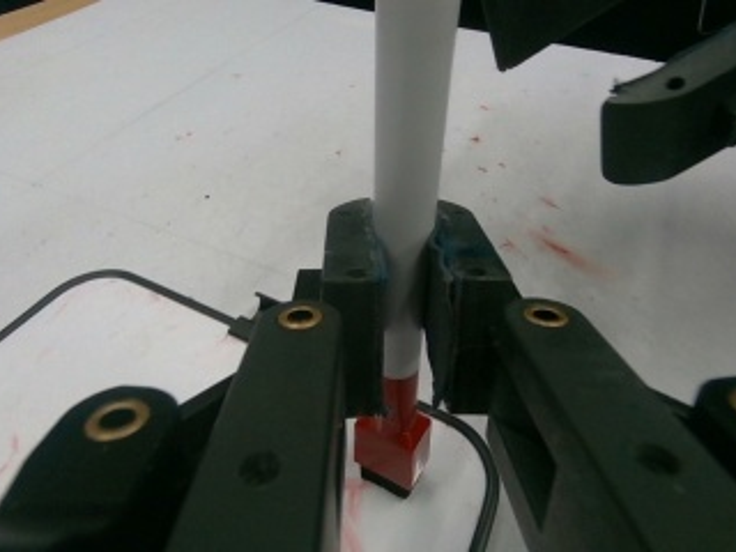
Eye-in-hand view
(1) What's the distance to the marker located at (412, 148) from the camera position?
Solution: 7.9cm.
(2) From where this photo was taken, how far away is the point at (251, 106)?
Solution: 28.0cm.
(3) What depth would a depth sensor at the camera report for the point at (194, 359)?
Solution: 15.9cm.
(4) Which is farther out, the point at (146, 258) or the point at (454, 484)?
Solution: The point at (146, 258).
(5) How far is the point at (235, 334) from me, looking through this camera?
Solution: 16.4cm.
(6) Which lies at a shorter distance from the camera: the point at (323, 123) or the point at (267, 281)?
Solution: The point at (267, 281).
